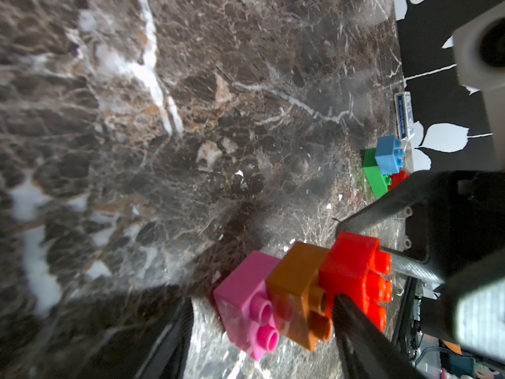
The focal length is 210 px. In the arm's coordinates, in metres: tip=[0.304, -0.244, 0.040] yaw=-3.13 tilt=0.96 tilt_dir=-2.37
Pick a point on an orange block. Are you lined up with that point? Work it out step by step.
Orange block: pixel (302, 292)
Spot straight below the gripper: (258, 303)
Error right in the image ≈ 0.007 m
Error up in the image ≈ 0.007 m
Image right, in the arm's axes = (cos(yaw), sin(yaw)) = (cos(-3.13), sin(-3.13)) = (-1.000, -0.012)
Image up, in the arm's axes = (-sin(yaw), cos(yaw)) = (0.012, -1.000)
Move = error right × image right + error up × image up = 0.007 × (-1.000, -0.012) + 0.007 × (0.012, -1.000) = (-0.007, -0.007) m
Goal = tip + move = (0.304, -0.244) + (-0.007, -0.007) = (0.297, -0.251) m
Distance to move = √((-0.007)² + (-0.007)²) = 0.010 m
Lined up (within 0.02 m)? 0.010 < 0.02, so yes
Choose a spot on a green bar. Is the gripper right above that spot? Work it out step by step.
Green bar: pixel (373, 174)
Spot straight below the gripper: (258, 303)
Error right in the image ≈ 0.234 m
Error up in the image ≈ 0.085 m
Image right, in the arm's axes = (cos(yaw), sin(yaw)) = (cos(-3.13), sin(-3.13)) = (-1.000, -0.012)
Image up, in the arm's axes = (-sin(yaw), cos(yaw)) = (0.012, -1.000)
Move = error right × image right + error up × image up = 0.234 × (-1.000, -0.012) + 0.085 × (0.012, -1.000) = (-0.233, -0.088) m
Goal = tip + move = (0.304, -0.244) + (-0.233, -0.088) = (0.071, -0.332) m
Distance to move = √((-0.233)² + (-0.088)²) = 0.249 m
Lined up (within 0.02 m)? 0.249 ≥ 0.02, so no
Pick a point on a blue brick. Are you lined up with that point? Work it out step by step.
Blue brick: pixel (388, 153)
Spot straight below the gripper: (258, 303)
Error right in the image ≈ 0.209 m
Error up in the image ≈ 0.103 m
Image right, in the arm's axes = (cos(yaw), sin(yaw)) = (cos(-3.13), sin(-3.13)) = (-1.000, -0.012)
Image up, in the arm's axes = (-sin(yaw), cos(yaw)) = (0.012, -1.000)
Move = error right × image right + error up × image up = 0.209 × (-1.000, -0.012) + 0.103 × (0.012, -1.000) = (-0.208, -0.106) m
Goal = tip + move = (0.304, -0.244) + (-0.208, -0.106) = (0.096, -0.350) m
Distance to move = √((-0.208)² + (-0.106)²) = 0.233 m
Lined up (within 0.02 m)? 0.233 ≥ 0.02, so no
